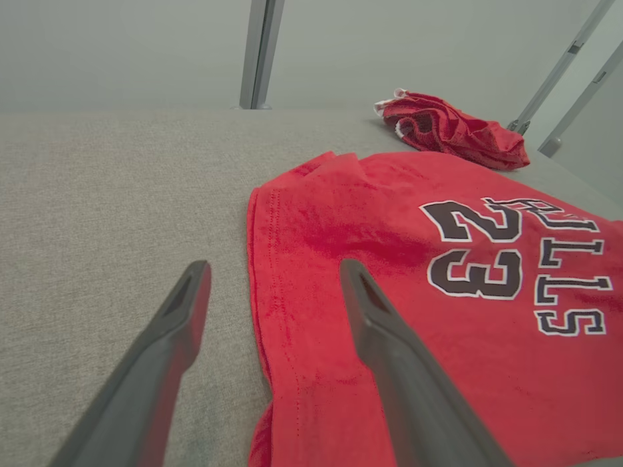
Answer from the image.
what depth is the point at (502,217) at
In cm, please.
Estimated at 27 cm.
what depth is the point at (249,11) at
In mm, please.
Close to 582 mm.
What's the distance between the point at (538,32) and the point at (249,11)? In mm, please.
approx 837 mm
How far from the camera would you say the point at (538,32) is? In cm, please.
Around 93 cm.
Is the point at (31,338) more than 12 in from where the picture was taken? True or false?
False.
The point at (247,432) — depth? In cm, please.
16 cm, roughly.
